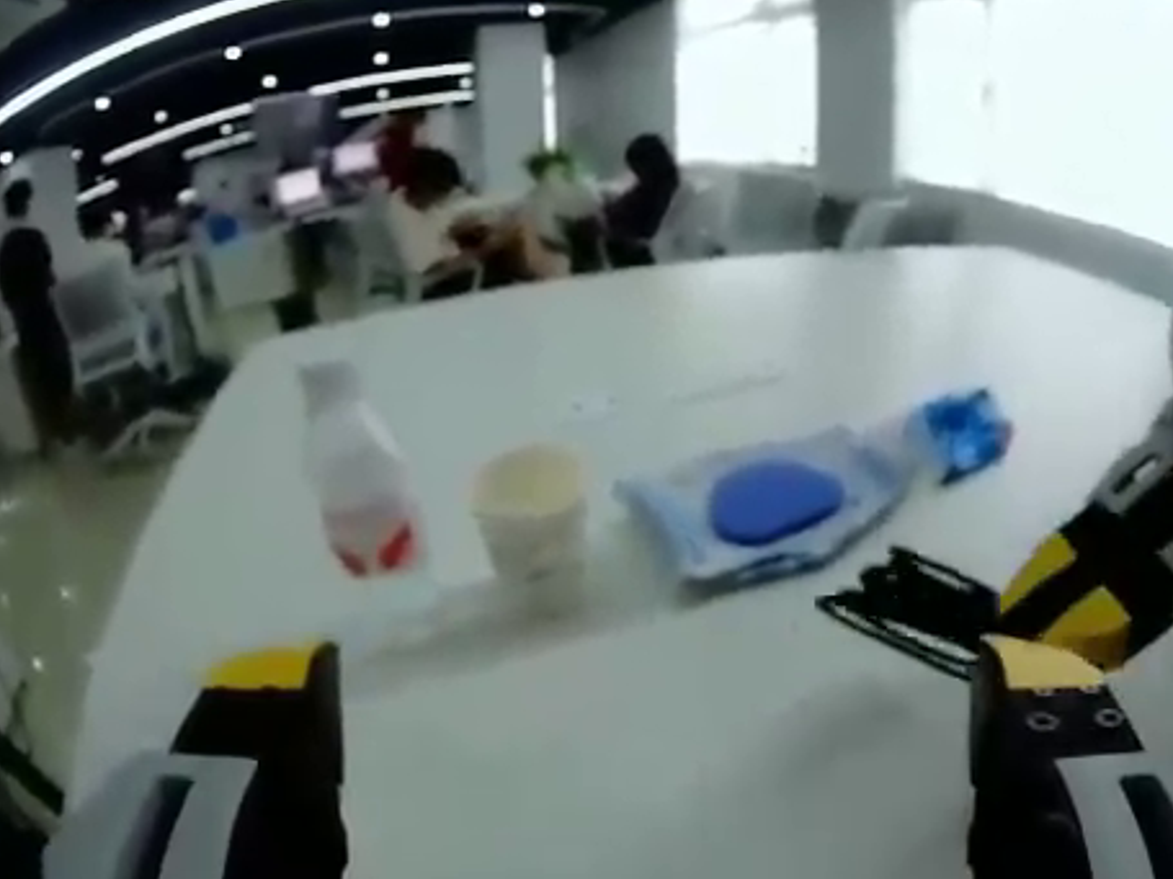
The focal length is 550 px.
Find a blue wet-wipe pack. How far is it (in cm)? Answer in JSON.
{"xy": [751, 514], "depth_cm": 37.5}
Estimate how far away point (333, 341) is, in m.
0.80
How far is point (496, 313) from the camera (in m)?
0.88
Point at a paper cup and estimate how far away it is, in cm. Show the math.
Location: (529, 488)
Edges: (528, 447), (528, 596)
Size in the image = 596 − 447 = 149 px
Real size ≈ 8.8 cm
Distance from the camera = focal length × real size / size in the image = 550 × 8.8 / 149 = 32.5 cm
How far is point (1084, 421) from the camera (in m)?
0.50
